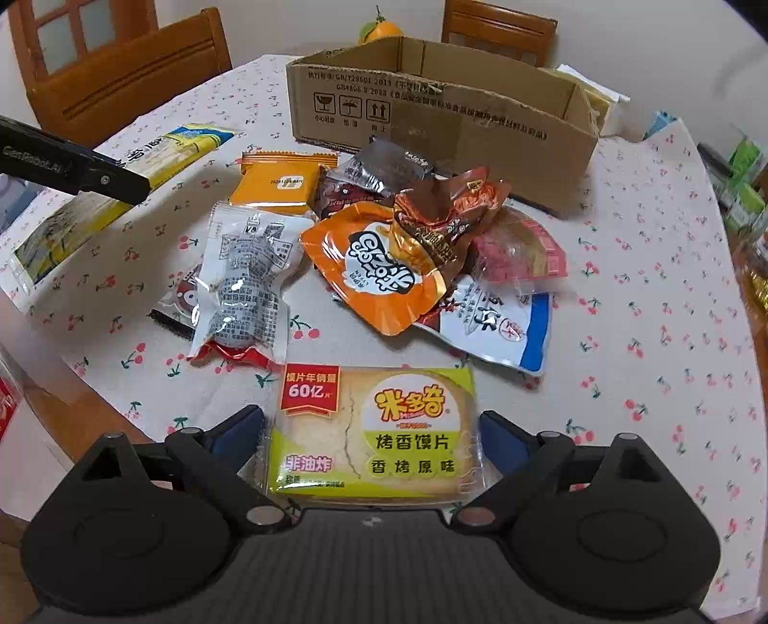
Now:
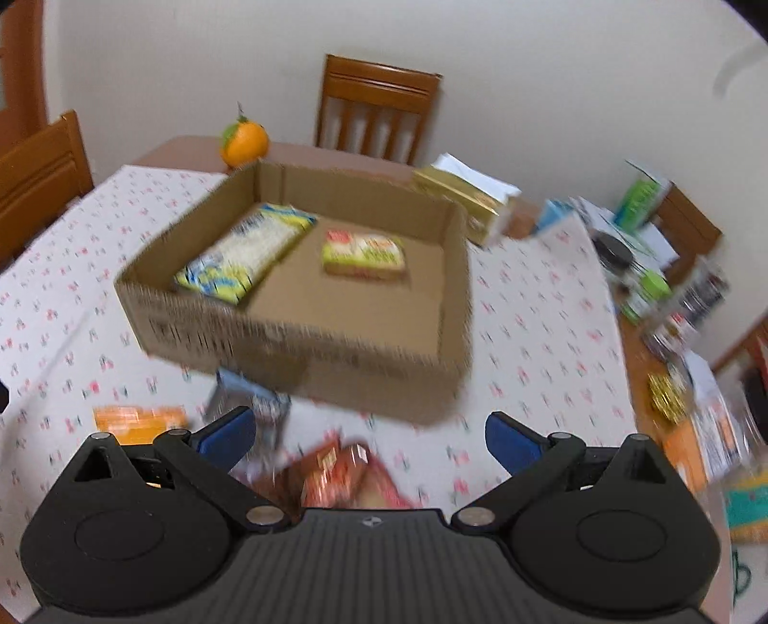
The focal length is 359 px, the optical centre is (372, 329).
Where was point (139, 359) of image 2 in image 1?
[289, 144]
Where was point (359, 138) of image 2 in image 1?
hidden
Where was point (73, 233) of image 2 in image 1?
[218, 89]
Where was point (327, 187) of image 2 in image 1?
[463, 61]
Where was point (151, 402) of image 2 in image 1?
hidden
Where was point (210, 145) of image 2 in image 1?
[345, 46]
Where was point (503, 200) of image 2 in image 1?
[617, 101]
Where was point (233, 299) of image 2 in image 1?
hidden
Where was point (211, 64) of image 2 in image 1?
out of view
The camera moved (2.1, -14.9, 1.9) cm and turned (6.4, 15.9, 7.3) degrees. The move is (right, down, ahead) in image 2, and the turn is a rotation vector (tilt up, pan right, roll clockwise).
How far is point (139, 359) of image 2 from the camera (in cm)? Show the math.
In image 1: (289, 144)
Lens distortion: too large to triangulate
Depth by eye ≈ 25.6 cm
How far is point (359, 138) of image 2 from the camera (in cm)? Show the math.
In image 1: hidden, so can't triangulate
Depth by eye ≈ 112.4 cm
